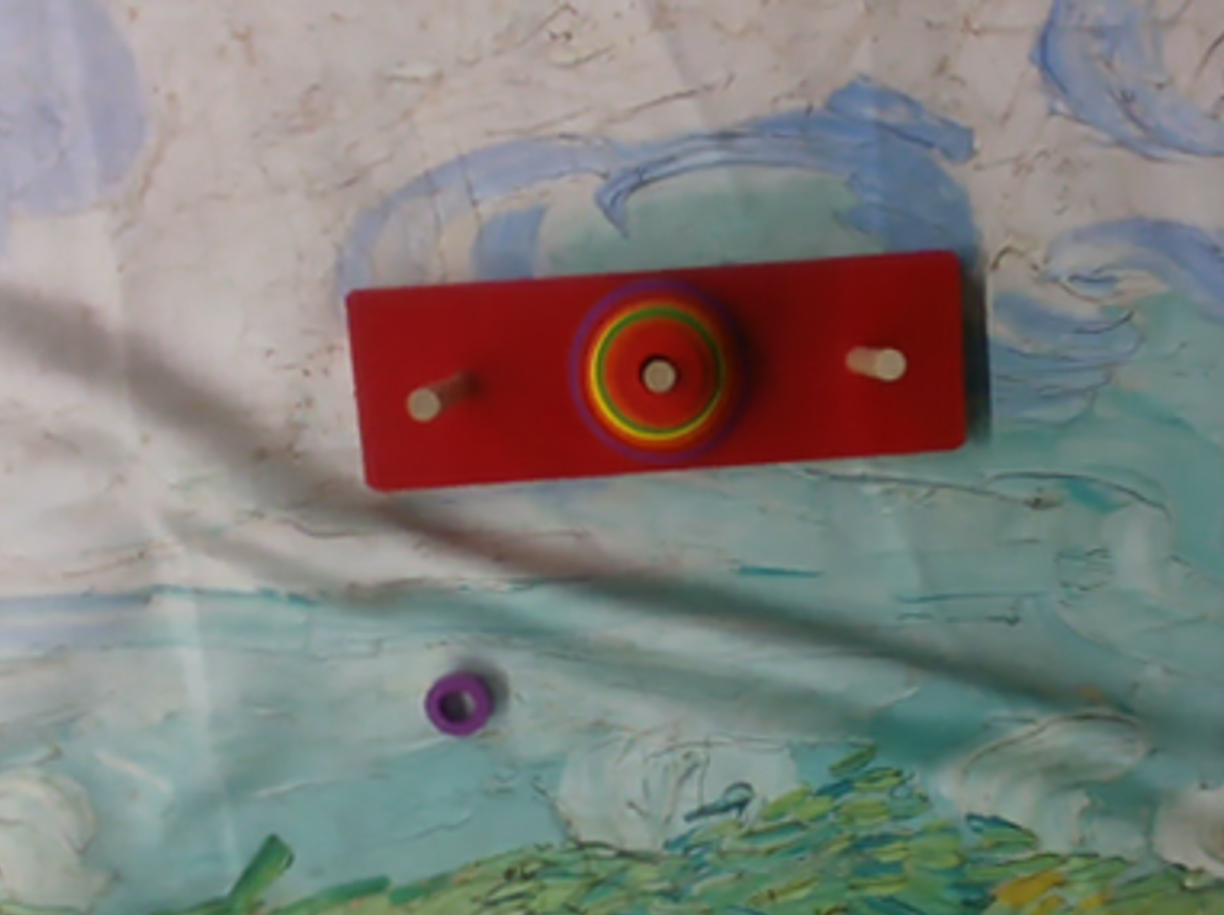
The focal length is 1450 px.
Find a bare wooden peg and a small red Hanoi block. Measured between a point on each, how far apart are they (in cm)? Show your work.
Bare wooden peg: pixel (875, 364), depth ≈ 37.4 cm
Small red Hanoi block: pixel (724, 367), depth ≈ 39.4 cm
Offset across the image ≈ 3.9 cm
Depth offset = 39.4 − 37.4 = 2.0 cm
Straight-line distance = √(offset across the image² + depth offset²) = √(3.9² + 2.0²) = 4.4 cm
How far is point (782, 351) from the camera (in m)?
0.429
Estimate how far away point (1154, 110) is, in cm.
43.4
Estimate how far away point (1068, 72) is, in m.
0.431
